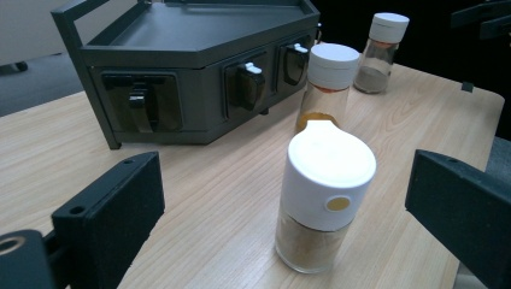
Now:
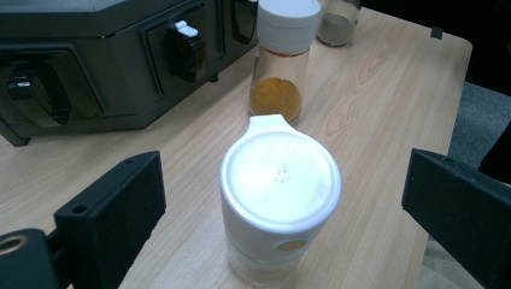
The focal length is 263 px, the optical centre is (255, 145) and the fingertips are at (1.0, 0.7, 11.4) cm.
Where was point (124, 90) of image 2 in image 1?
[199, 109]
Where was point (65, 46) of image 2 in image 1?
[171, 73]
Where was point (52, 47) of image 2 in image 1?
[163, 74]
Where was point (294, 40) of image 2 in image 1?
[338, 78]
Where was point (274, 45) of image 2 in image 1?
[321, 81]
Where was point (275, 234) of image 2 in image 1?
[326, 187]
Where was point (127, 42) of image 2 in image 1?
[210, 74]
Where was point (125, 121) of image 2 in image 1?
[195, 136]
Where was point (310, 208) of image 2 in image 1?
[354, 175]
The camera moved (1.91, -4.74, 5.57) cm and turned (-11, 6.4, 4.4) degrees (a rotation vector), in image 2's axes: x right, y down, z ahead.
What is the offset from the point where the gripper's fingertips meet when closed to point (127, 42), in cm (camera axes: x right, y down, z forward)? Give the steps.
In image 1: (210, 74)
Lens distortion: small
Corrected for the turn = (210, 74) rotated by (11, -6.4, -4.4) degrees = (166, 19)
Shift in x = 166 - 127 = 39 px
Pixels from centre = 166 - 255 = -89 px
Depth = (focal length · move right - pixels from centre · move ahead) / shift = (263 · 1.91 - (-89) · 5.57) / 39 = (502.33 - (-495.73)) / 39 = 998.06 / 39 = 25.6 cm
Right of the camera ≈ -12.6 cm
Down from the camera ≈ -10.1 cm
Offset = (right, down, depth) - fingertips = (-12.6, -10.1, 25.6) - (1.0, 0.7, 11.4) = (-13.6, -10.8, 14.2) cm
Between the fingers? no
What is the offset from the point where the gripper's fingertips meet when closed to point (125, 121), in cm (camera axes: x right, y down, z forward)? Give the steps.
In image 1: (195, 136)
Lens distortion: small
Corrected for the turn = (195, 136) rotated by (11, -6.4, -4.4) degrees = (159, 89)
Shift in x = 159 - 125 = 34 px
Pixels from centre = 159 - 255 = -96 px
Depth = (focal length · move right - pixels from centre · move ahead) / shift = (263 · 1.91 - (-96) · 5.57) / 34 = (502.33 - (-534.72)) / 34 = 1037.05 / 34 = 30.5 cm
Right of the camera = (x - centre x) · depth / focal length = (125 - 255) · 30.5 / 263 = -15.1 cm
Down from the camera = (y - centre y) · depth / focal length = (121 - 145) · 30.5 / 263 = -2.8 cm
Offset = (right, down, depth) - fingertips = (-15.1, -2.8, 30.5) - (1.0, 0.7, 11.4) = (-16.1, -3.5, 19.1) cm
Between the fingers? no
